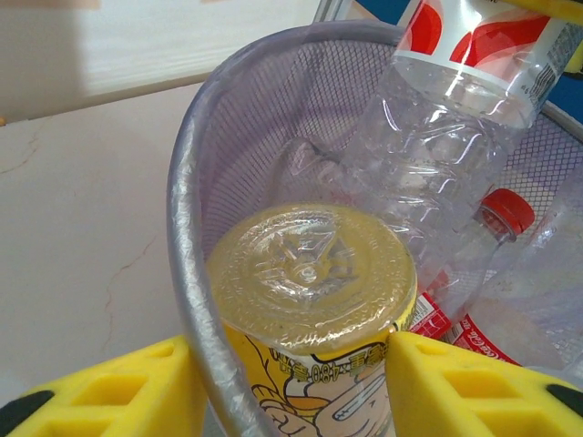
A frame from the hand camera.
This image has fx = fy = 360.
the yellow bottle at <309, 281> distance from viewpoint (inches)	4
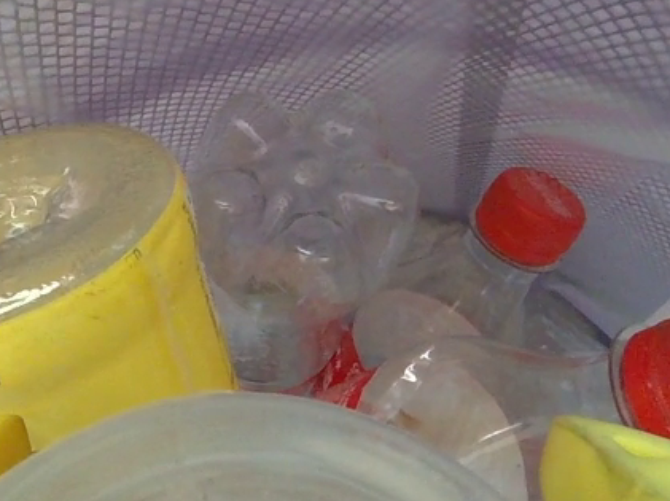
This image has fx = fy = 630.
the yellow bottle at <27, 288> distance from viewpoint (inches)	3
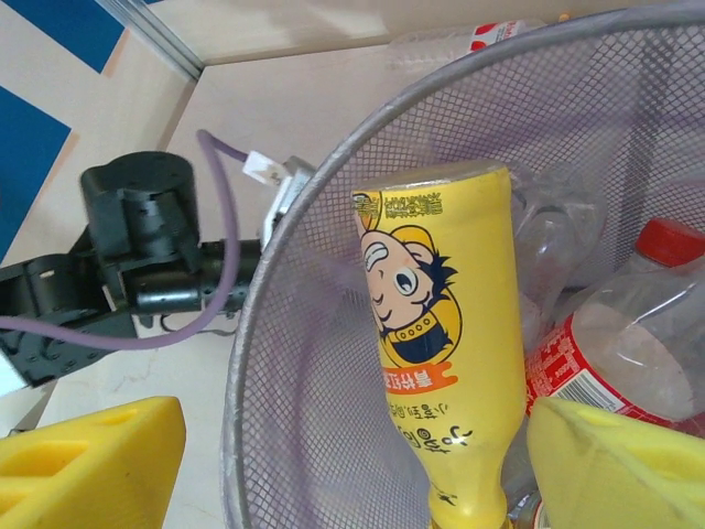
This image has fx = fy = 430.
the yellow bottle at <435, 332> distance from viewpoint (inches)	7
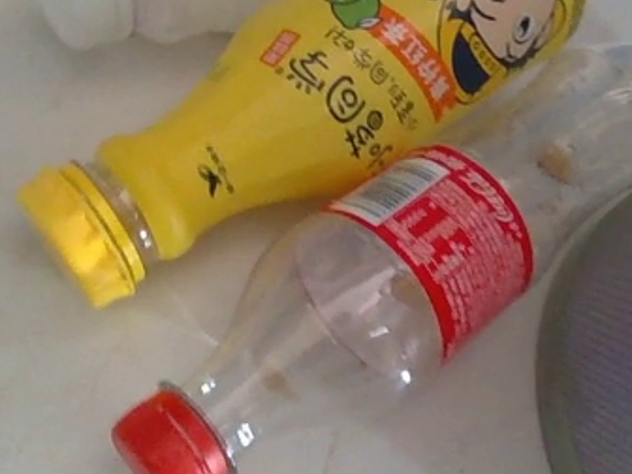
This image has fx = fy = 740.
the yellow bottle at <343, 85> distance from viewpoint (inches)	9
